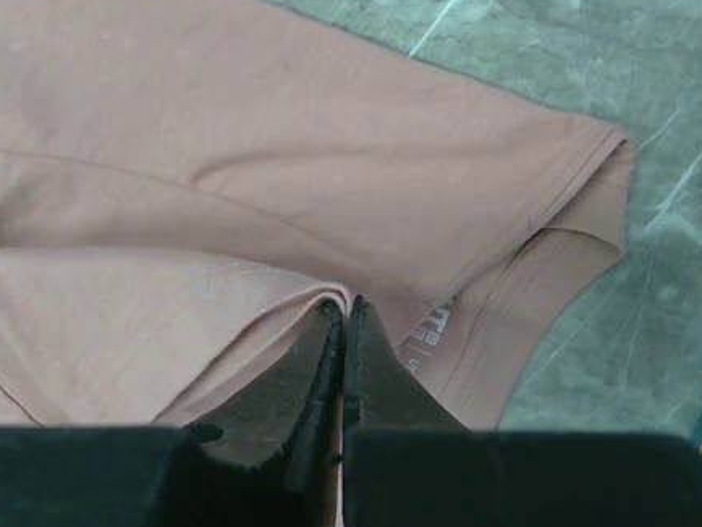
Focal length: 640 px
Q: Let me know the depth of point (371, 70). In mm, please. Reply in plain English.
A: Point (371, 70) has a depth from the camera of 244 millimeters.
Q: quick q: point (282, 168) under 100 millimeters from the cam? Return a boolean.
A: false
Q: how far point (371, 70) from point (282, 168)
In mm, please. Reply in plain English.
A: Measured in 3D, the distance from point (371, 70) to point (282, 168) is 52 millimeters.
